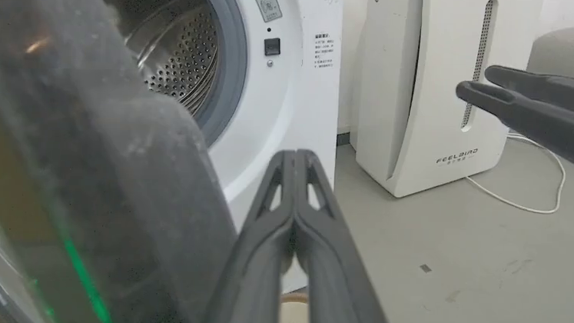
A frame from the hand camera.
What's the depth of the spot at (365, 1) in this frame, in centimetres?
102.3 cm
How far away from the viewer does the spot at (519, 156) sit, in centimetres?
114.3 cm
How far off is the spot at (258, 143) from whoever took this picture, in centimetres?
54.8 cm
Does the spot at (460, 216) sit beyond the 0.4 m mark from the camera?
yep
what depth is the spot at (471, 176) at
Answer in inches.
41.6 in
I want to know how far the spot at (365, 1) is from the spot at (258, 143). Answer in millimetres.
688 mm
